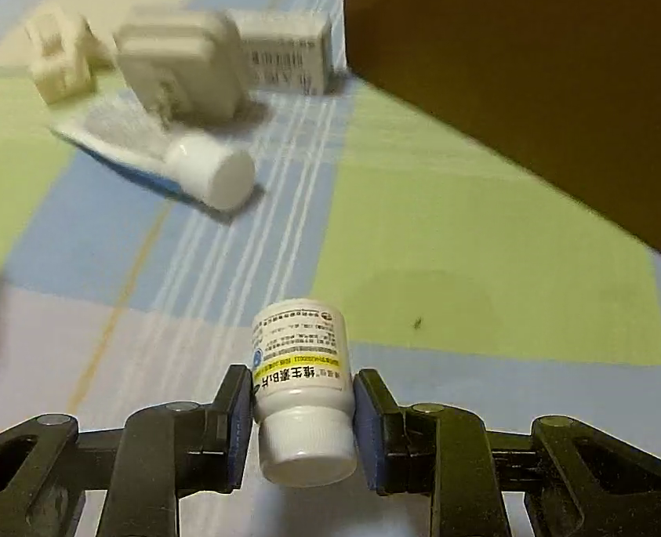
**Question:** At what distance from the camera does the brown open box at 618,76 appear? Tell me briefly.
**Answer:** Around 20.1 centimetres.

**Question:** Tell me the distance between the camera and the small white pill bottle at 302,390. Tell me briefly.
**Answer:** Roughly 12.8 centimetres.

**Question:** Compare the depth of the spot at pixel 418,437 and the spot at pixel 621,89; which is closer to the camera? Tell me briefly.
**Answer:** The spot at pixel 418,437, by the look of it.

